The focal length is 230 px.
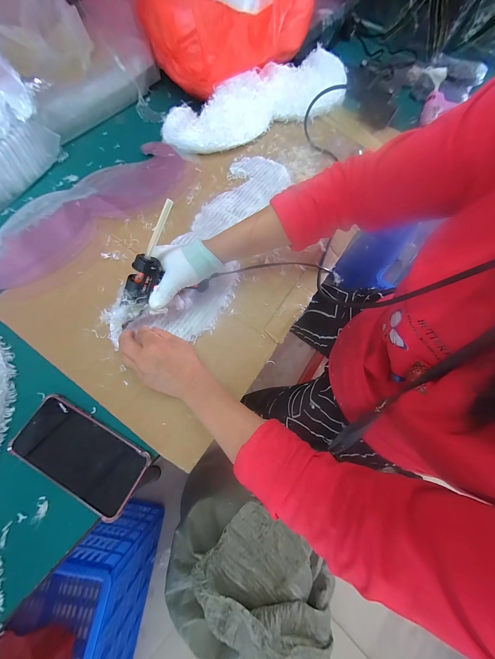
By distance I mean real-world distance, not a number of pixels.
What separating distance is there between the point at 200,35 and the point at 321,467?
2.554 ft

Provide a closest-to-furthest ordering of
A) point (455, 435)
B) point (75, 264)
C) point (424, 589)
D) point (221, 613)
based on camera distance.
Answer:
point (424, 589)
point (455, 435)
point (75, 264)
point (221, 613)

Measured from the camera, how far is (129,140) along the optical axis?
19.86 inches

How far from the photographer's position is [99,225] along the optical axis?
402 millimetres

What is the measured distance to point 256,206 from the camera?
42.9 cm

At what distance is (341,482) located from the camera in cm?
19.0

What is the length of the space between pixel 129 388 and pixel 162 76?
0.73 metres

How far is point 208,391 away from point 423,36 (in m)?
1.16

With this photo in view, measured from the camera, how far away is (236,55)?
44.6cm

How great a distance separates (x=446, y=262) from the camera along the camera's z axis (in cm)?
19.8

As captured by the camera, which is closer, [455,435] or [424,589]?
[424,589]

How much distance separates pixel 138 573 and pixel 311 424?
2.740 feet

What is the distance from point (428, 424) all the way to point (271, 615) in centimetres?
71.5

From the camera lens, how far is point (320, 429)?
478 mm

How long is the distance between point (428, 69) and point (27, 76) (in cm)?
91.3

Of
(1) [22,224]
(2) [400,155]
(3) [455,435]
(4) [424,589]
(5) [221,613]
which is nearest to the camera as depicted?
(4) [424,589]

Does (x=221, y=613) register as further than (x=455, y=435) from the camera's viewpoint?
Yes

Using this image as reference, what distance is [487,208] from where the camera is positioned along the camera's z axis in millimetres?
168

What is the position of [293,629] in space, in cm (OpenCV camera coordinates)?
(11.0, 72.6, 54.9)

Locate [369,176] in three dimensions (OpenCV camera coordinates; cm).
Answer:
(13.5, -16.9, 25.1)

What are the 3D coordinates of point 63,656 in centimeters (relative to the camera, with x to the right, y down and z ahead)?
(-65.7, 116.9, 81.1)

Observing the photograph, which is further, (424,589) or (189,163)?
(189,163)

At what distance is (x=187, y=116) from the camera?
1.604 ft
